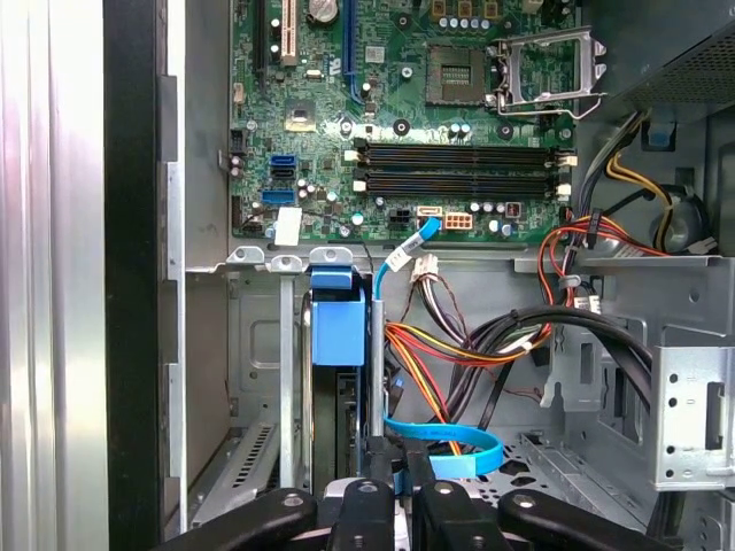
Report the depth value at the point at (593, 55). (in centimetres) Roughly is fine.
30 cm from the camera.
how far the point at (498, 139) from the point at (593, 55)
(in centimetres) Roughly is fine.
roughly 8 cm
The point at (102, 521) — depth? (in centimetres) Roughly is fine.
Close to 34 cm.
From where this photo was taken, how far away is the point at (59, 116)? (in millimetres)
It's roughly 329 mm from the lens.
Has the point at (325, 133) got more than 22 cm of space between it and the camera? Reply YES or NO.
YES
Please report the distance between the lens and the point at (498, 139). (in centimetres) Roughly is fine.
Roughly 32 cm.
